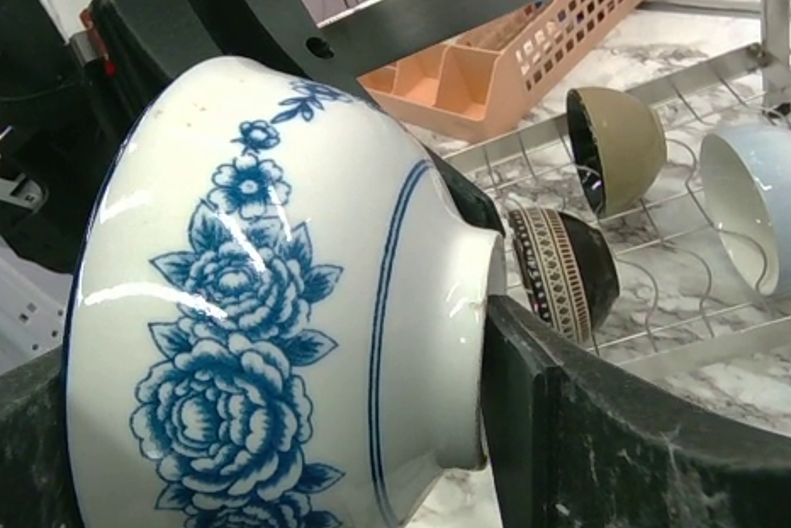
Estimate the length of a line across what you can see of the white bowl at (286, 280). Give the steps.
True span ≈ 6.5 cm
Edge pixels: (70, 320), (478, 368)
Apparent span = √((478 - 70)² + (368 - 320)²) = 411 px
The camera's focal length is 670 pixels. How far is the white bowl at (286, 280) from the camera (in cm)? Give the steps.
Distance = focal length × true span / apparent span = 670 × 6.5 / 411 = 10.6 cm
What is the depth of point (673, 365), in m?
0.487
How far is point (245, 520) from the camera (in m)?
0.049
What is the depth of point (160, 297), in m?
0.100
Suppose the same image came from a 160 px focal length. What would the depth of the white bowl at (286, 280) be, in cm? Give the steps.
Distance = focal length × true span / apparent span = 160 × 6.5 / 411 = 2.5 cm
